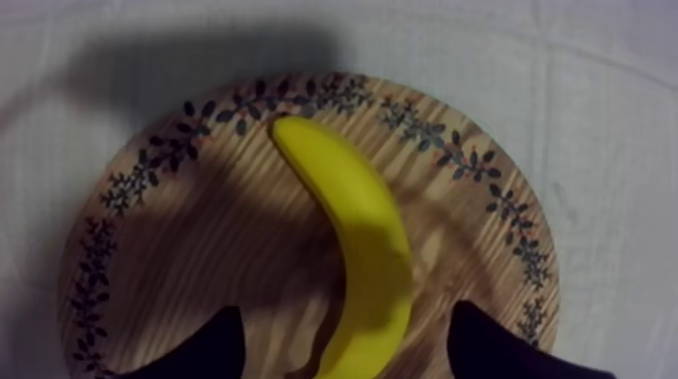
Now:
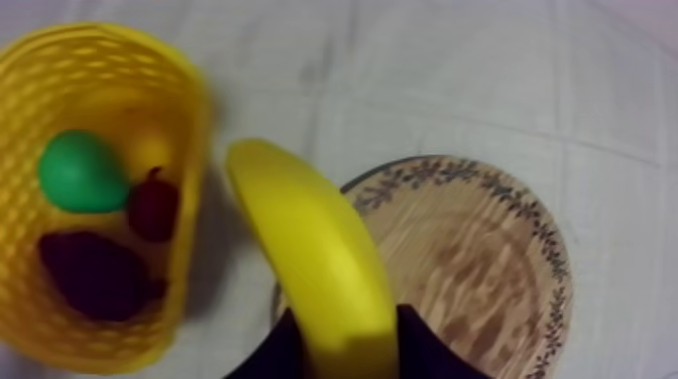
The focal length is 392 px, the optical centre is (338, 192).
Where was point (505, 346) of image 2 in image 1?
out of view
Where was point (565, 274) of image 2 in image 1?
[547, 277]
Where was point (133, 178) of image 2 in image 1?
out of view
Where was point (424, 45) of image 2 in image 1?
out of view
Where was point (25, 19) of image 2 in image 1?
out of view
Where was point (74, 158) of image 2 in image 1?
out of view
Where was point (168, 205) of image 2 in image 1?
out of view
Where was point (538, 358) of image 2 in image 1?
out of view
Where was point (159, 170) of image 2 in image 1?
out of view
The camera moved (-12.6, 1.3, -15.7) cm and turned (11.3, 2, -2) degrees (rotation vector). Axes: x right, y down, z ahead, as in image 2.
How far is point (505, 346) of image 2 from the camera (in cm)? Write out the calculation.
Match in image 1: out of view, so can't triangulate
Depth ≈ 35.6 cm
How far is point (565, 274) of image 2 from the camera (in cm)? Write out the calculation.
Match in image 1: (547, 277)
Lens distortion: too large to triangulate
Depth ≈ 37.1 cm
